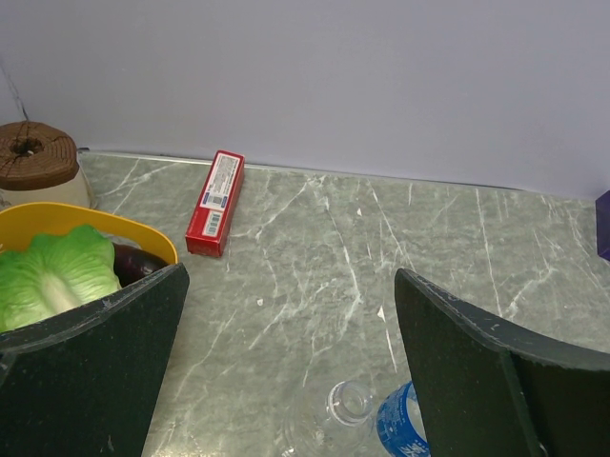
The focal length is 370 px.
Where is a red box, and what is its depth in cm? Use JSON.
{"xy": [208, 228], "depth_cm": 52.9}
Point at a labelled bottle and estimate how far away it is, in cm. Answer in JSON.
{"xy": [401, 432], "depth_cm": 32.0}
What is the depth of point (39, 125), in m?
0.494
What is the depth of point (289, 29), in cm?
51.4
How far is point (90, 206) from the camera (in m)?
0.553
